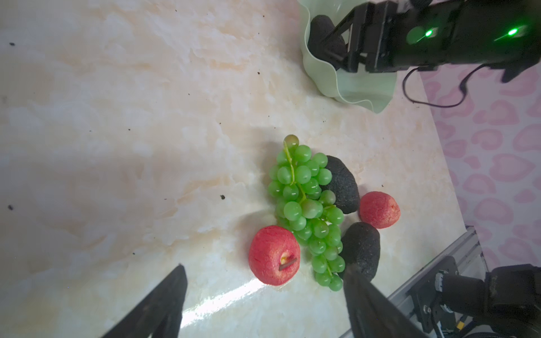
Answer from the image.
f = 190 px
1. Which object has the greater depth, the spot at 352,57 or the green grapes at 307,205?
spot at 352,57
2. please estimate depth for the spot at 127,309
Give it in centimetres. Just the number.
15.5
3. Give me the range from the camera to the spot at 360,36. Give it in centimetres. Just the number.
22.5
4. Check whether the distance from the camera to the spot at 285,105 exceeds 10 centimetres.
Yes.
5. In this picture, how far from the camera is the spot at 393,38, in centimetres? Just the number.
22.1
